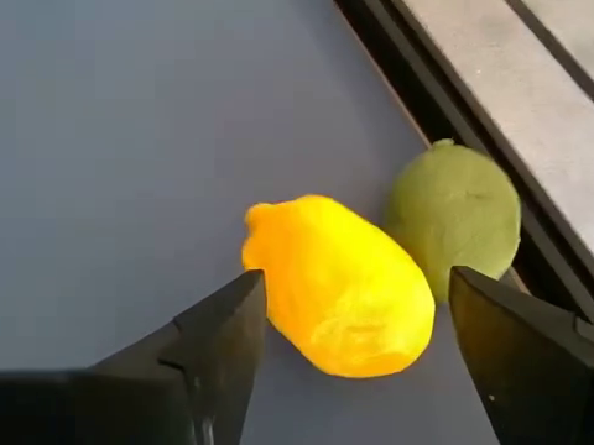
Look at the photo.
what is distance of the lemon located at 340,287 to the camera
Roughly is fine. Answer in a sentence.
It's about 5 in away.
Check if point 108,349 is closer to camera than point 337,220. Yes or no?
No.
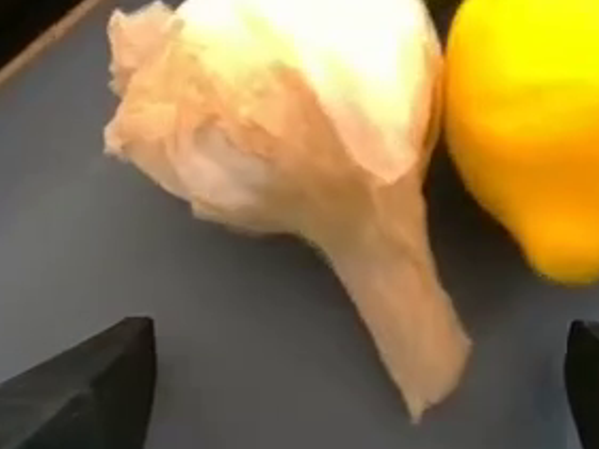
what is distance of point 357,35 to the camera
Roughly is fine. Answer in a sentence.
It's about 3 in away.
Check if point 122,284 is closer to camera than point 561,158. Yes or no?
No.
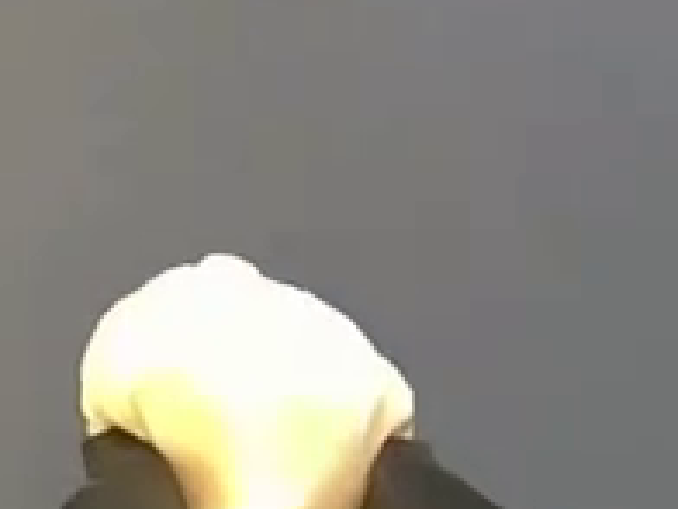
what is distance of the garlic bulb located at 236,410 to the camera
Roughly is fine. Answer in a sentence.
It's about 4 in away.
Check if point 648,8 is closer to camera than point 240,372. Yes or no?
No.
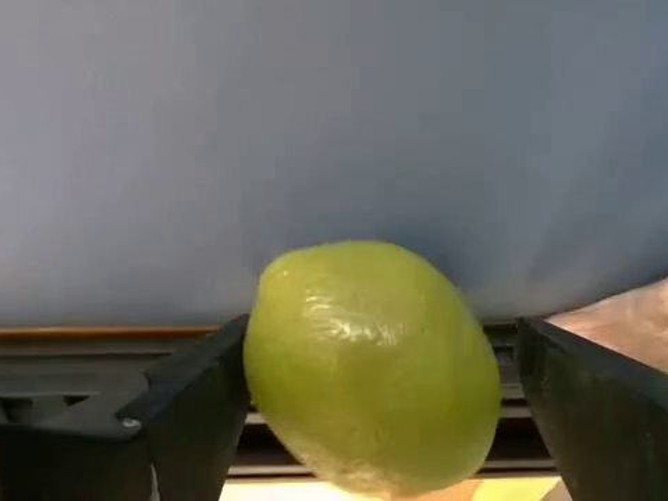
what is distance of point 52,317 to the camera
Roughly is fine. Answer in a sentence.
It's about 5 in away.
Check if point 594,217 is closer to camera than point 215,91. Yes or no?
No.
